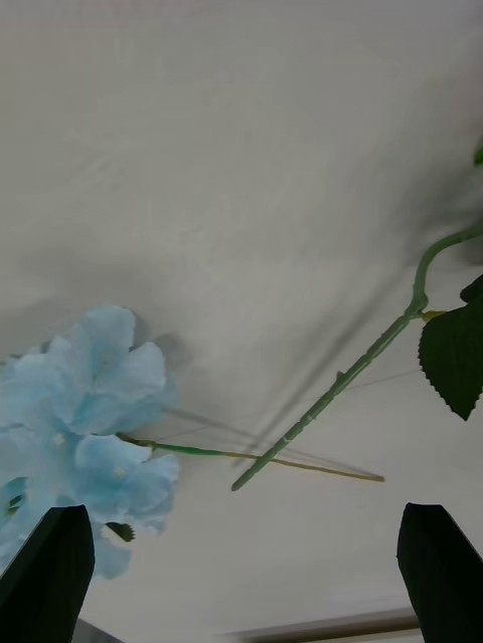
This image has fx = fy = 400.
From where the picture was taken, the mid-table blue flower at (81, 402) is about 195 millimeters away.
The distance from the camera to the surface at (294, 213) is 185 millimeters.
From the lens, the surface at (405, 155) is about 167 millimeters away.
The scene depth at the surface at (181, 418) is 276 millimeters.
